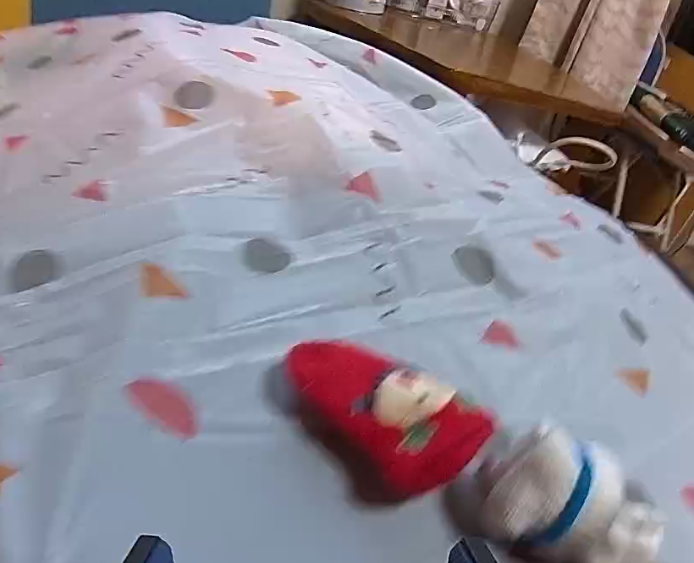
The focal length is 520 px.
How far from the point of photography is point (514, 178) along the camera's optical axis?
519 millimetres

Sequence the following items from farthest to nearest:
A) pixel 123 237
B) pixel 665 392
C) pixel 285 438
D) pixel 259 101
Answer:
pixel 259 101
pixel 665 392
pixel 123 237
pixel 285 438

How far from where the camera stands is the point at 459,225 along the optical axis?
0.360 metres

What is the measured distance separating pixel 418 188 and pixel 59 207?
0.796ft

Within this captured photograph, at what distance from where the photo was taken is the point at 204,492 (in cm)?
18.7

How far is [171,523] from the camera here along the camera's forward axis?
0.172m

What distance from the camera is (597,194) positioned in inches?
63.56

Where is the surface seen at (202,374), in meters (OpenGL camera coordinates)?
(-0.066, -0.041, -0.230)

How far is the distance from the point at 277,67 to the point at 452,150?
0.625ft

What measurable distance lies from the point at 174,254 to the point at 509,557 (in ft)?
0.756

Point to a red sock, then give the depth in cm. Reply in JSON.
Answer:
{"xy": [386, 422], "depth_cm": 20.0}

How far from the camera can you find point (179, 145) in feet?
1.135

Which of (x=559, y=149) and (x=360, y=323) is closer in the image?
(x=360, y=323)

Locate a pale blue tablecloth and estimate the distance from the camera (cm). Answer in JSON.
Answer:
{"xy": [145, 223], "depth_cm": 29.1}

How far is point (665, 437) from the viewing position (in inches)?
10.89

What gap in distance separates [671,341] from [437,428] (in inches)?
11.01

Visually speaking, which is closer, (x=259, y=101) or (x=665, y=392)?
(x=665, y=392)

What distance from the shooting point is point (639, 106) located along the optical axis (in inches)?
51.47

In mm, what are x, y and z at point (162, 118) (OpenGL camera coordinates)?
(-133, 128, -360)
